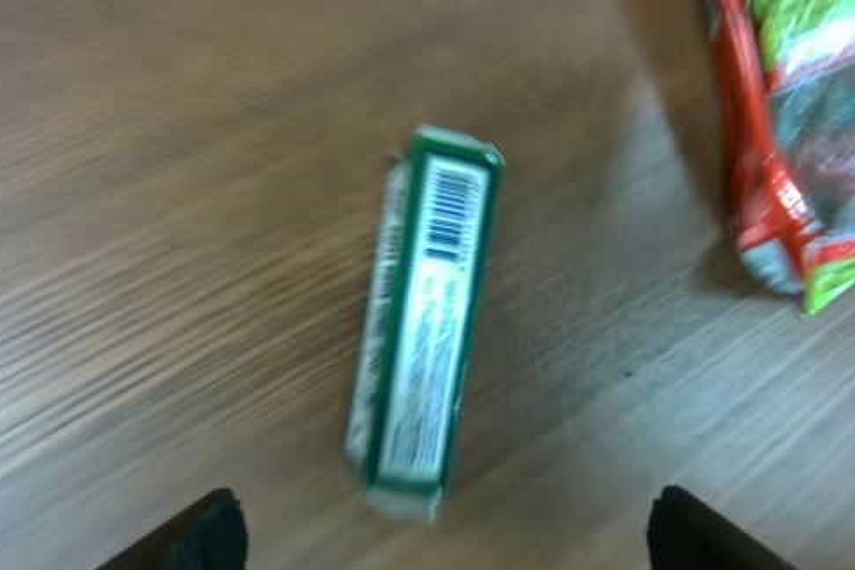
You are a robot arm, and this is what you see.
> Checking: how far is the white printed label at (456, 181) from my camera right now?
5.9 in
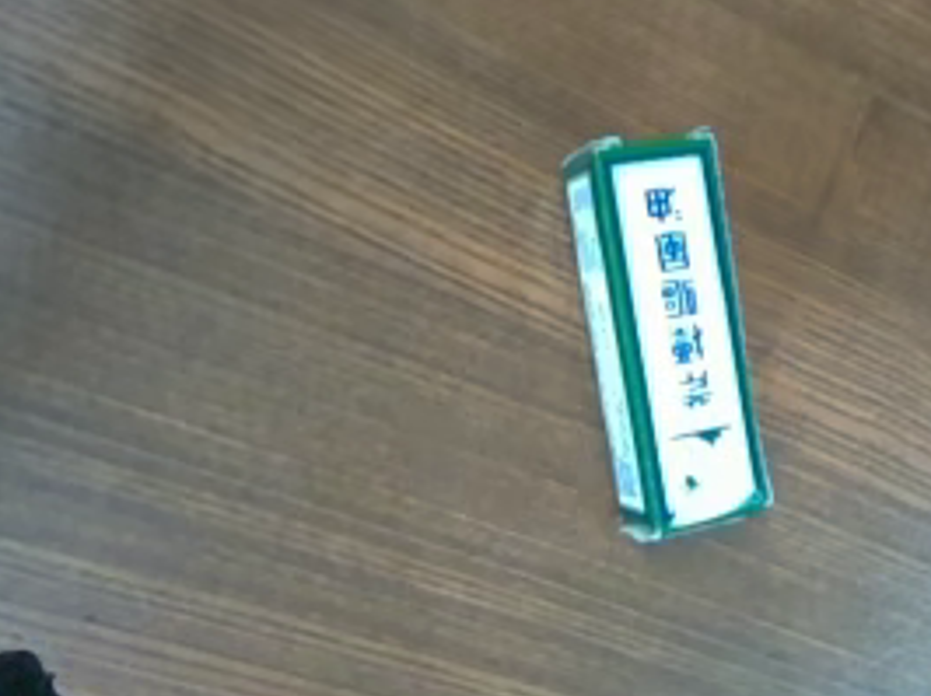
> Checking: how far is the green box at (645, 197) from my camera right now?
10.6 in
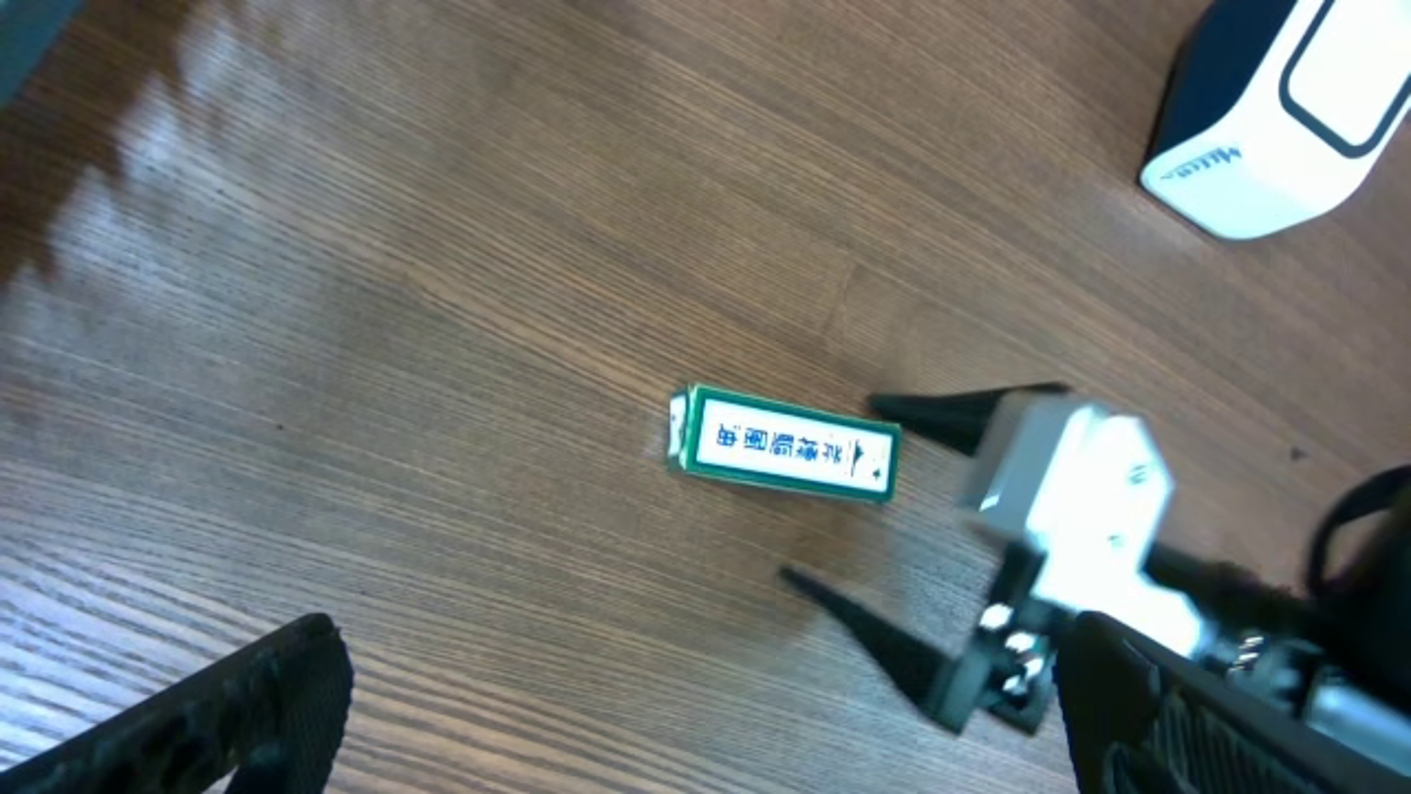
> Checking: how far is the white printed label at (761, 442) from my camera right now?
10.8 in
